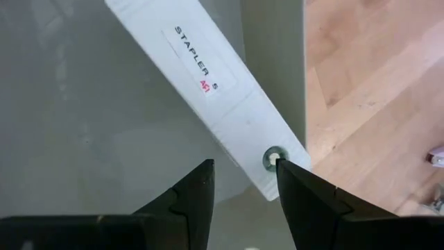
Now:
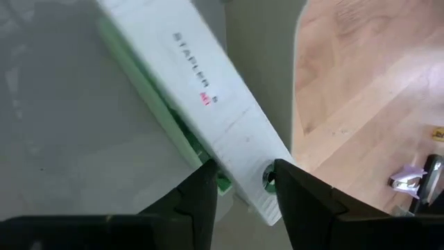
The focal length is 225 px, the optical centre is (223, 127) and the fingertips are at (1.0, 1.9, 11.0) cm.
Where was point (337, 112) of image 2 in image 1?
[363, 83]
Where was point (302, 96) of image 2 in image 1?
[323, 68]
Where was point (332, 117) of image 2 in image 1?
[358, 89]
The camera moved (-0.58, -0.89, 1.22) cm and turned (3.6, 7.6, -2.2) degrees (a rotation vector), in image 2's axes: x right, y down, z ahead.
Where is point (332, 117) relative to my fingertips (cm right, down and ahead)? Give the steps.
Match in image 1: (358, 89)
Lens distortion: small, but there's too little parallax to triangulate reliably
Estimated depth ≈ 22.8 cm
Right of the camera = (x - centre x) · depth / focal length = (332 - 223) · 22.8 / 225 = 11.0 cm
Down from the camera = (y - centre y) · depth / focal length = (117 - 127) · 22.8 / 225 = -1.0 cm
Offset = (right, down, depth) - fingertips = (11.0, -1.0, 22.8) - (1.0, 1.9, 11.0) = (10.0, -2.9, 11.8) cm
Between the fingers? no
